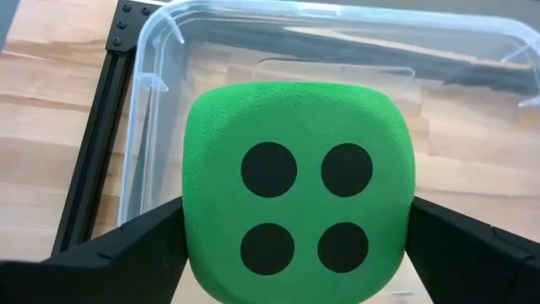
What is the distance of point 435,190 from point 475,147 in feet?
0.250

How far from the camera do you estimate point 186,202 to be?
84mm

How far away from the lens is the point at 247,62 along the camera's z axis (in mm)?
311

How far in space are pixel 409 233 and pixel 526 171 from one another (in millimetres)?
337

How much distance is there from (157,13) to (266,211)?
0.133 metres

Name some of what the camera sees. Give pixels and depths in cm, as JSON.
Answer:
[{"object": "bright green die", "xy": [297, 216], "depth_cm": 8.5}]

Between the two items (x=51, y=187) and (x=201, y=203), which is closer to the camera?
(x=201, y=203)

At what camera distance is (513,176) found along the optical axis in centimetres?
31.5

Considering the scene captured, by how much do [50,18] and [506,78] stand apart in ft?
1.758

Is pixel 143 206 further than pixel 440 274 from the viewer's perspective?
Yes

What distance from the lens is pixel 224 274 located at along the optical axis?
8.5cm

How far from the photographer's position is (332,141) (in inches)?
3.24

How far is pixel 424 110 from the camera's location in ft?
1.050

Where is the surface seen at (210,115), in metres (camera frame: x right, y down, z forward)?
(-0.018, -0.011, 0.080)

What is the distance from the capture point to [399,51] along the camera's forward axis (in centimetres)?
31.6

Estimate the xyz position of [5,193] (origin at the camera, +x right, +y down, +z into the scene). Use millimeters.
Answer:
(-254, 38, 257)

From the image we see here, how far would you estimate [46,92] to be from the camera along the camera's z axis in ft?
0.915
